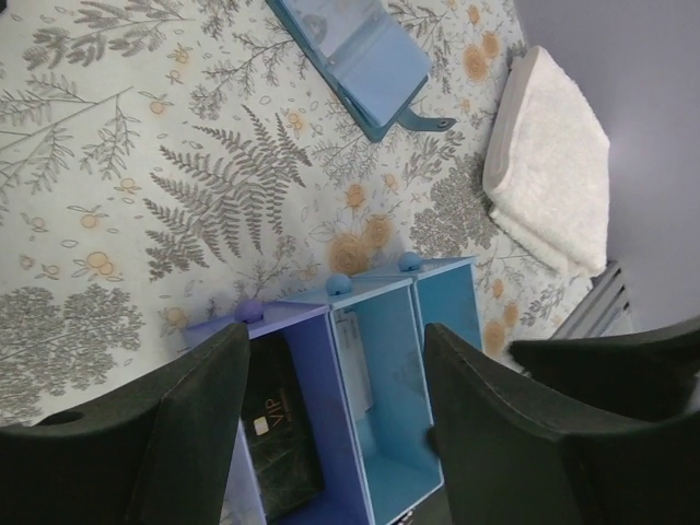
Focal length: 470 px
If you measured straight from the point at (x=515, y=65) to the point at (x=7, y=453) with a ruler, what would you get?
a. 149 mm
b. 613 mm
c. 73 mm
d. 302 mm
b. 613 mm

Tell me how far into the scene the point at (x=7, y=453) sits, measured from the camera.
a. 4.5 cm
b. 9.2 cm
a. 4.5 cm

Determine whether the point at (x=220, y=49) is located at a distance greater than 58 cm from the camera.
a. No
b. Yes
a. No

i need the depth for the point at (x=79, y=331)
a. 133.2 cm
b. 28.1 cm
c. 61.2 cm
b. 28.1 cm

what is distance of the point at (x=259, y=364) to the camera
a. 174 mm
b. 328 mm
b. 328 mm

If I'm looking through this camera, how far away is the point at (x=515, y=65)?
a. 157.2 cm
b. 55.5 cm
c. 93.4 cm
b. 55.5 cm

